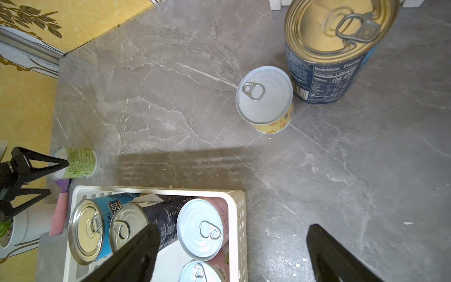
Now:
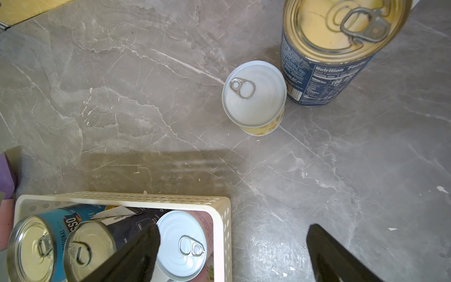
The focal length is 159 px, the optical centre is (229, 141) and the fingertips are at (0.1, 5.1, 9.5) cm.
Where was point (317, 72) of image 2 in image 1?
[317, 72]
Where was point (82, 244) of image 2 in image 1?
[123, 222]
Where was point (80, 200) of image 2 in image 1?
[121, 189]
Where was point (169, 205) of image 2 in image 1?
[193, 193]
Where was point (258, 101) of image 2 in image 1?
[267, 101]
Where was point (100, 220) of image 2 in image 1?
[137, 203]
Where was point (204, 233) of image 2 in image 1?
[221, 219]
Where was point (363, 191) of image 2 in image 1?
[375, 184]
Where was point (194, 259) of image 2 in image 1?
[212, 241]
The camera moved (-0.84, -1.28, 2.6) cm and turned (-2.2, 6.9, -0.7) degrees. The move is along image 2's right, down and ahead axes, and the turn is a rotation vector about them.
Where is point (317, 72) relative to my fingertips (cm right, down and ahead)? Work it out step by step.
Same point in image 1: (317, 72)
Lens distortion: small
With the camera's turn undone = (317, 72) rotated by (2.2, -6.9, 0.7) degrees = (295, 70)
Disparity in x = 295 − 317 = -22 px
Pixels from centre = 295 − 229 = 66 px
Depth = (focal length × move right − pixels from centre × move ahead) ÷ disparity = (159 × (-0.84) − 66 × 2.6) ÷ (-22) = (-133.56 − 171.6) ÷ (-22) = -305.16 ÷ (-22) = 13.9 cm
Right of the camera ≈ 7.7 cm
Down from the camera ≈ -5.7 cm
Offset = (right, down, depth) − fingertips = (7.7, -5.7, 13.9) − (0.1, 5.1, 9.5) = (7.6, -10.8, 4.4) cm
Is that point where the fingertips would close? no
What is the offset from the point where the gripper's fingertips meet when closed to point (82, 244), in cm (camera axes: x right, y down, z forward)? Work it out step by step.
Same point in image 1: (123, 222)
Lens distortion: small
With the camera's turn undone = (123, 222) rotated by (2.2, -6.9, 0.7) degrees = (94, 220)
Disparity in y = 220 − 244 = -24 px
Pixels from centre = 220 − 141 = 79 px
Depth = (focal length × move down − pixels from centre × move ahead) ÷ disparity = (159 × (-1.28) − 79 × 2.6) ÷ (-24) = (-203.52 − 205.4) ÷ (-24) = -408.92 ÷ (-24) = 17.0 cm
Right of the camera ≈ -15.8 cm
Down from the camera ≈ 10.2 cm
Offset = (right, down, depth) − fingertips = (-15.8, 10.2, 17.0) − (0.1, 5.1, 9.5) = (-15.9, 5.1, 7.5) cm
Is that point where the fingertips would close? no
